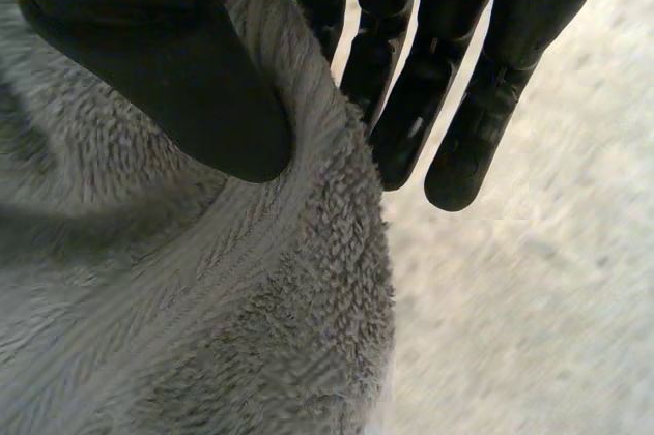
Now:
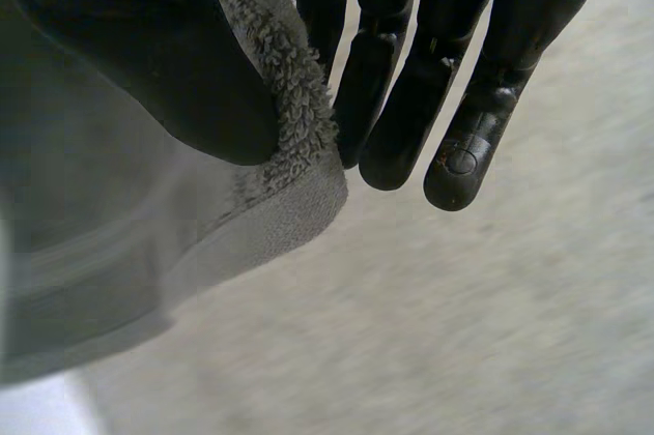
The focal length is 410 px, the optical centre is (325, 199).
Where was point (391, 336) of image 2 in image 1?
[564, 415]
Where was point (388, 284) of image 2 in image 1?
[533, 354]
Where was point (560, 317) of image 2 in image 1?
out of view
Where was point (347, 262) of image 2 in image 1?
[478, 344]
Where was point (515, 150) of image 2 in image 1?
[605, 162]
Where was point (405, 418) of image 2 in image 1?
out of view
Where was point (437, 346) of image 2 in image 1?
[625, 411]
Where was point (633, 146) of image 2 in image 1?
out of view
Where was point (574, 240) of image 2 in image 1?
out of view
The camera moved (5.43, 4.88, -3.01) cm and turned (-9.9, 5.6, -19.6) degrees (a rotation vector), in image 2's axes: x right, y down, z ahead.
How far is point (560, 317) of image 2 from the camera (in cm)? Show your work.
In image 1: out of view, so can't triangulate
Estimated depth ≈ 57.5 cm
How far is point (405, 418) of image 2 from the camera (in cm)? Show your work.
In image 1: out of view, so can't triangulate
Estimated depth ≈ 54.9 cm
